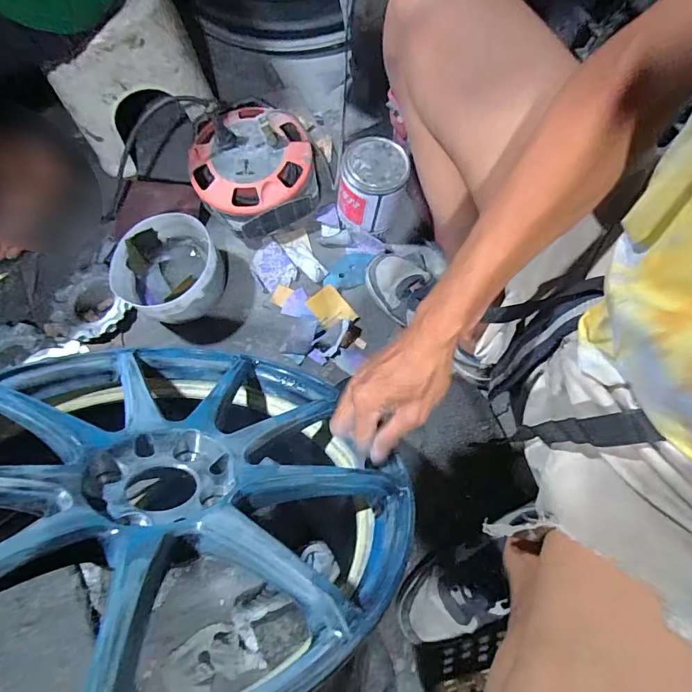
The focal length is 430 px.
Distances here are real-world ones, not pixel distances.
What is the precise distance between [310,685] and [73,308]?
693 mm

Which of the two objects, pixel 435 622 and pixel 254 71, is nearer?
pixel 435 622

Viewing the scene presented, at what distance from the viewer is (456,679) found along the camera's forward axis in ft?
1.887

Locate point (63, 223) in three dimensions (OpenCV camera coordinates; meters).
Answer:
(-0.477, -0.207, 0.734)

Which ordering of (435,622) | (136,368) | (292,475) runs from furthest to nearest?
(435,622) > (136,368) > (292,475)

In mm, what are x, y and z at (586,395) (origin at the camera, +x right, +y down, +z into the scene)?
(192, 40, 347)

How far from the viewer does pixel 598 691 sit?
9.83 inches

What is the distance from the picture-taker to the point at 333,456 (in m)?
0.495

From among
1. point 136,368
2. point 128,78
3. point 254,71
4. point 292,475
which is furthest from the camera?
point 254,71

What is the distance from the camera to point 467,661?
58.3cm

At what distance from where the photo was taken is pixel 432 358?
369 mm

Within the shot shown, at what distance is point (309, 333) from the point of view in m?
0.694

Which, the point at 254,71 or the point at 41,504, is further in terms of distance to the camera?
the point at 254,71

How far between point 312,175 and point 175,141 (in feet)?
0.941

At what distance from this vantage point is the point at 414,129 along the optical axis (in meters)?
0.443

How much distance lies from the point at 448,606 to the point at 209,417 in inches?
15.18

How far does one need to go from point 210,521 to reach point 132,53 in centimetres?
66.0

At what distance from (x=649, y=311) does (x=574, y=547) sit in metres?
0.189

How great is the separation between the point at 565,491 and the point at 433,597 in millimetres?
276

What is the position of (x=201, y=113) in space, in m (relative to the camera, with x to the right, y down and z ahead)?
(-0.246, -0.395, 0.740)

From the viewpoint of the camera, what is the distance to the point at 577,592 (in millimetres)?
309

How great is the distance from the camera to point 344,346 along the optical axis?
27.57 inches

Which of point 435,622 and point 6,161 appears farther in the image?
point 6,161
